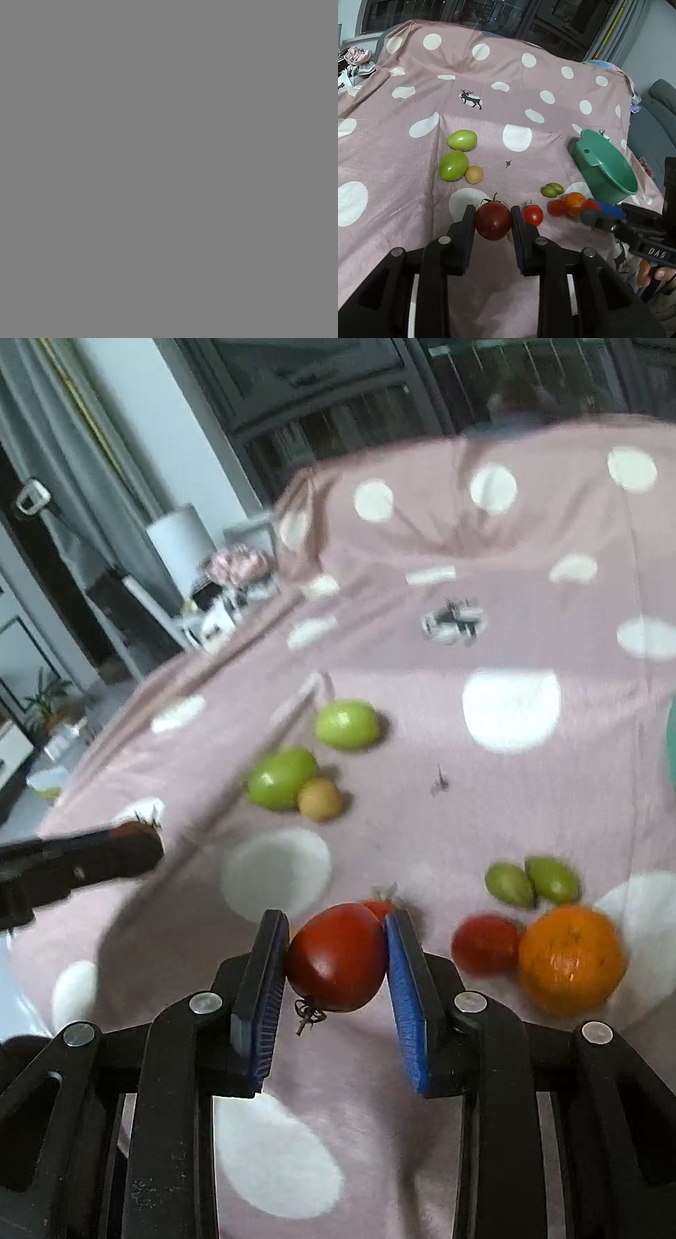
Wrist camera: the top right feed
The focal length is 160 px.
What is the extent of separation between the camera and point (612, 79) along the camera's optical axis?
1.948 ft

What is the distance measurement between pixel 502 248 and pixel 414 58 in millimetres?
630

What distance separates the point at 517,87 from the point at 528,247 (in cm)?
59.6

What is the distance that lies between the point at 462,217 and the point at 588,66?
2.867 ft

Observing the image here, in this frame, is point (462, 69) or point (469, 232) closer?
point (469, 232)

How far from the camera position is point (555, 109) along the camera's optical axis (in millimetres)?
574

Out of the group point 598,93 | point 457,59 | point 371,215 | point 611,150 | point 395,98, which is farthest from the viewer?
point 598,93

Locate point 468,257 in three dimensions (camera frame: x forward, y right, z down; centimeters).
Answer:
(7.4, -2.0, 4.7)

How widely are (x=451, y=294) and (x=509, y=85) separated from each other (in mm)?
621

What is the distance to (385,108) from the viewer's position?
10.14 inches

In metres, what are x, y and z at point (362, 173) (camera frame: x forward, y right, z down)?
(0.163, -0.211, 0.006)

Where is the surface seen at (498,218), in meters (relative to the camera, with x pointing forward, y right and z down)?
(0.105, -0.005, 0.034)

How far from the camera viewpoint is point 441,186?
19.8 centimetres

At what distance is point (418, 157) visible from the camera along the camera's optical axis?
0.662 feet

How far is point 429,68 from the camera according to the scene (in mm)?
441

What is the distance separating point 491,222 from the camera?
0.339 feet

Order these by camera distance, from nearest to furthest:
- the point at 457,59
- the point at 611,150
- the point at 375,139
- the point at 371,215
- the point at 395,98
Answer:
the point at 371,215
the point at 375,139
the point at 395,98
the point at 611,150
the point at 457,59

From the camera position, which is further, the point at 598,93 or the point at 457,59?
the point at 598,93

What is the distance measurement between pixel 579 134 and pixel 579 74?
35.7 cm

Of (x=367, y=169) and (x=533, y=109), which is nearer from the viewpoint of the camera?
(x=367, y=169)

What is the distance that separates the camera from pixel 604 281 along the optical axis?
51 millimetres

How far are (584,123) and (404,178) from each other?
0.687 metres

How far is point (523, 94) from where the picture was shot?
0.546 m
